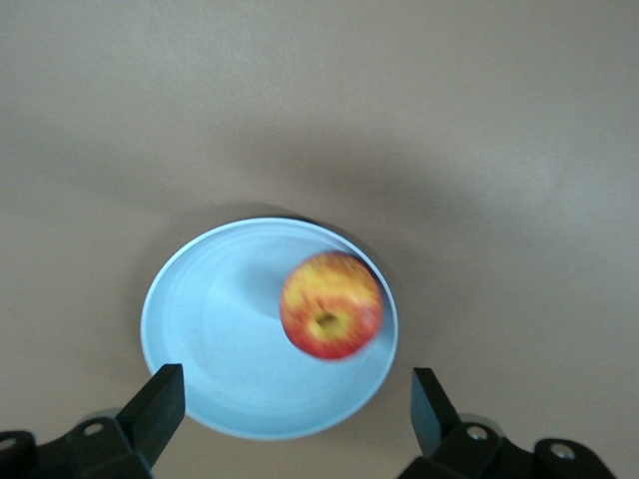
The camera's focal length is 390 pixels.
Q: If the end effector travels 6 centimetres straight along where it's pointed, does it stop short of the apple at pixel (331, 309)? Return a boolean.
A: True
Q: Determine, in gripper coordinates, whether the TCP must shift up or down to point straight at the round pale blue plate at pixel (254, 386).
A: Down.
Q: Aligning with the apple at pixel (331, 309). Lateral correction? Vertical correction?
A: 1.6 centimetres right, 1.0 centimetres up.
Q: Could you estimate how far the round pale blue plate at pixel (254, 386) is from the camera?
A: About 34.1 centimetres.
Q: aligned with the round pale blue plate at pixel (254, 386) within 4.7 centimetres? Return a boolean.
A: False
